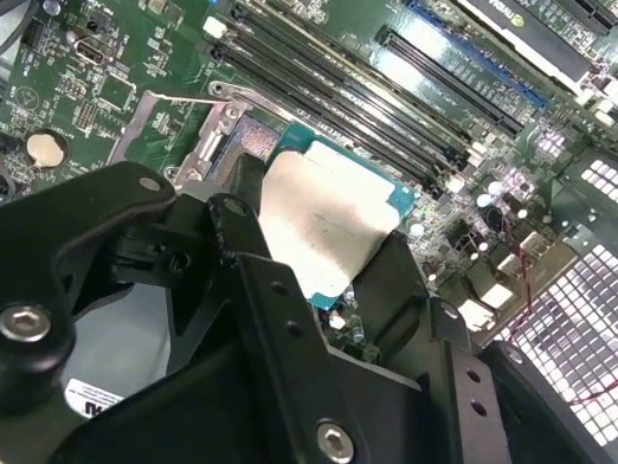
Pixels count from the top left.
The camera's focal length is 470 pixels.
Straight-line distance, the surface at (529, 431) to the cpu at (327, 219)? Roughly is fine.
8 cm
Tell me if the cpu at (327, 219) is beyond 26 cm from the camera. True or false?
False
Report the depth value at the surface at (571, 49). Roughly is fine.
18 cm
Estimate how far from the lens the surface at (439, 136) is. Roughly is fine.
26 cm
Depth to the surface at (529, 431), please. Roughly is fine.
10 cm
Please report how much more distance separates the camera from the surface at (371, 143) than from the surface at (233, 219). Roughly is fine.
16 cm
